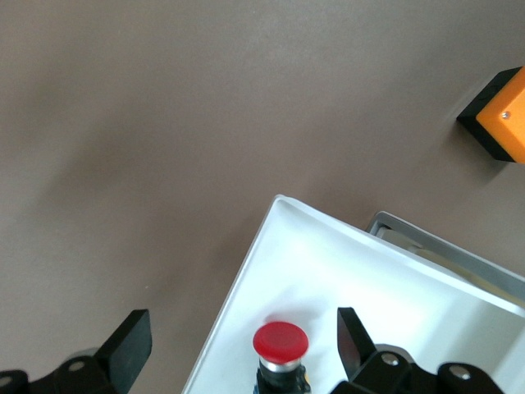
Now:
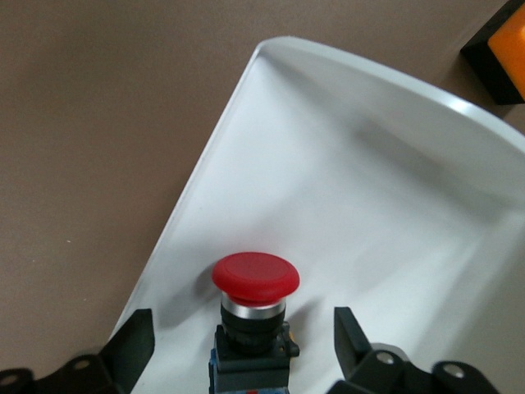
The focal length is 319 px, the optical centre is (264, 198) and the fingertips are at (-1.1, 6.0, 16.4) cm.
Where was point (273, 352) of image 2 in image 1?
[294, 389]
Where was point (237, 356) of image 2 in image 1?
[273, 393]
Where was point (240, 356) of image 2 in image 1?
[272, 392]
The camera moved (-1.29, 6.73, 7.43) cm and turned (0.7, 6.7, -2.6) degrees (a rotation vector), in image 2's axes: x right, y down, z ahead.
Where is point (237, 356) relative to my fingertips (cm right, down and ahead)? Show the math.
Match in image 1: (273, 393)
Lens distortion: small
With the camera's turn undone = (273, 393) rotated by (-0.7, -6.7, 2.6) degrees = (226, 399)
Parallax in y = 399 - 356 = 43 px
Pixels from centre = 399 - 198 = 201 px
Depth = (focal length * move down - pixels from centre * move ahead) / parallax = (319 * 6.73 - 201 * 7.43) / 43 = (2146.87 - 1493.43) / 43 = 653.44 / 43 = 15.2 cm
Right of the camera = (x - centre x) * depth / focal length = (237 - 264) * 15.2 / 319 = -1.3 cm
Down from the camera = (y - centre y) * depth / focal length = (356 - 198) * 15.2 / 319 = 7.5 cm
From the fingertips = (right, down, depth) - fingertips = (-1.3, 7.5, 15.2) - (-1.1, 6.0, 16.4) = (-0.2, 1.5, -1.2) cm
Between the fingers? maybe
